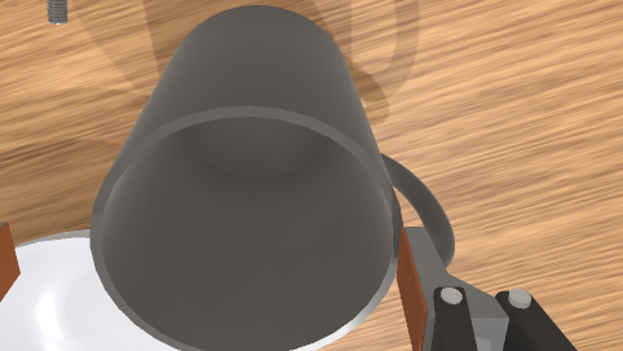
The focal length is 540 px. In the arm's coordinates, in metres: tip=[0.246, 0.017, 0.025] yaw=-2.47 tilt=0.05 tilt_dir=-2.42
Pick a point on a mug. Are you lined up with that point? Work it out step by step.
Mug: pixel (255, 197)
Where the gripper would land: (233, 100)
Gap right in the picture: about 0.010 m
Gap up in the picture: about -0.041 m
Picture right, in the arm's axes = (cos(yaw), sin(yaw)) = (cos(-2.47), sin(-2.47)) = (-0.783, -0.622)
Picture up, in the arm's axes = (-sin(yaw), cos(yaw)) = (0.622, -0.783)
Move = gap right * picture right + gap up * picture up = 0.010 * (-0.783, -0.622) + (-0.041) * (0.622, -0.783) = (-0.033, 0.026) m
Goal = tip + move = (0.246, 0.017) + (-0.033, 0.026) = (0.213, 0.043) m
Distance to move = sqrt((-0.033)^2 + 0.026^2) = 0.042 m
Lined up (within 0.02 m)? 0.042 >= 0.02, so no
